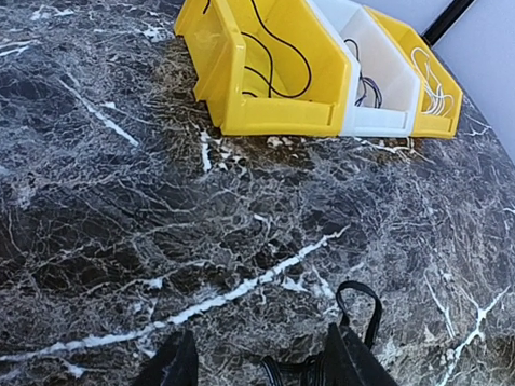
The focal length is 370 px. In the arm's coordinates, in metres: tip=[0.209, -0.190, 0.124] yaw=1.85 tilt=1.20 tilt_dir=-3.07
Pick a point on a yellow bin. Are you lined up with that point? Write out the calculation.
Yellow bin: pixel (225, 54)
Going straight down, the gripper lands at: (159, 378)
Error right in the image ~ 0.001 m
Error up in the image ~ 0.209 m
Image right, in the arm's axes = (cos(yaw), sin(yaw)) = (cos(1.85), sin(1.85)) = (-0.276, 0.961)
Image up, in the arm's axes = (-sin(yaw), cos(yaw)) = (-0.961, -0.276)
Move = error right * image right + error up * image up = 0.001 * (-0.276, 0.961) + 0.209 * (-0.961, -0.276) = (-0.201, -0.057) m
Target = tip + move = (0.209, -0.190) + (-0.201, -0.057) = (0.008, -0.247) m
Distance to move = sqrt((-0.201)**2 + (-0.057)**2) = 0.209 m
Lined up (within 0.02 m)? 0.209 >= 0.02, so no
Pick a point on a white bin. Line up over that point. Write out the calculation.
White bin: pixel (383, 63)
Going straight down, the gripper lands at: (159, 378)
Error right in the image ~ 0.198 m
Error up in the image ~ 0.331 m
Image right, in the arm's axes = (cos(yaw), sin(yaw)) = (cos(1.85), sin(1.85)) = (-0.276, 0.961)
Image up, in the arm's axes = (-sin(yaw), cos(yaw)) = (-0.961, -0.276)
Move = error right * image right + error up * image up = 0.198 * (-0.276, 0.961) + 0.331 * (-0.961, -0.276) = (-0.373, 0.099) m
Target = tip + move = (0.209, -0.190) + (-0.373, 0.099) = (-0.164, -0.091) m
Distance to move = sqrt((-0.373)**2 + 0.099**2) = 0.386 m
Already lined up (within 0.02 m)? 0.386 >= 0.02, so no
